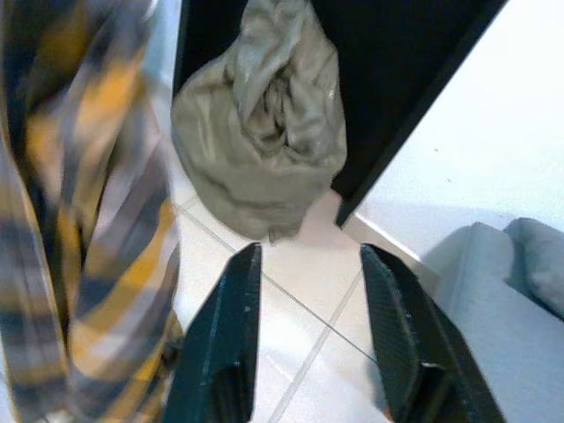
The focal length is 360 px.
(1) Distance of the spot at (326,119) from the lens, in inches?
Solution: 34.9 in.
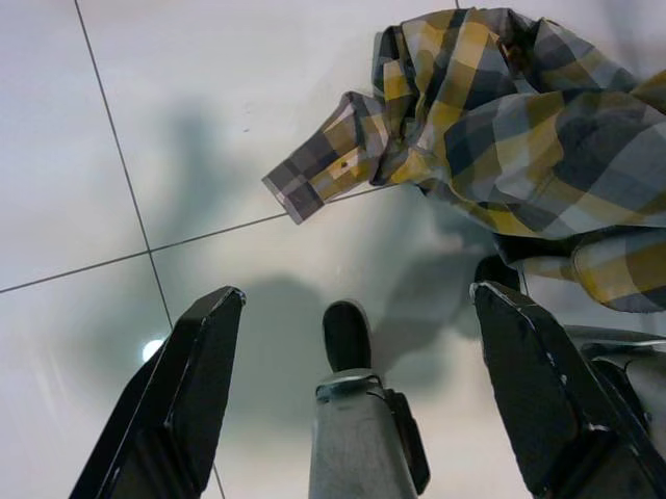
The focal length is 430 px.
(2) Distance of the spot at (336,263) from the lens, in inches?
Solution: 26.2 in.
